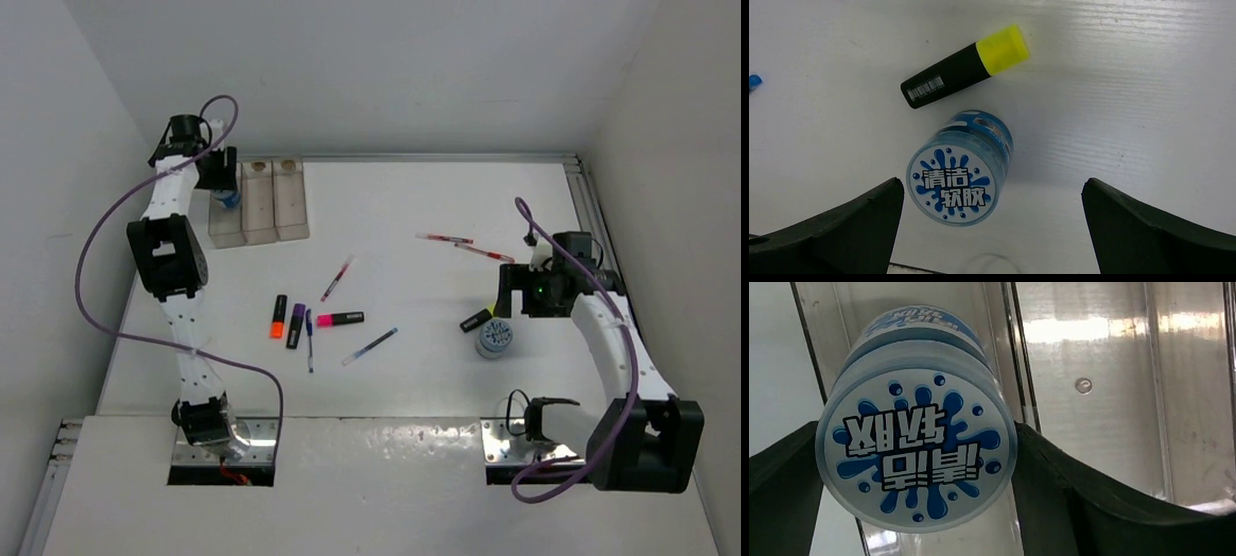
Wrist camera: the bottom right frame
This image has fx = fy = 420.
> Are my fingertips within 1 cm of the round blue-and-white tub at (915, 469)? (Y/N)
N.
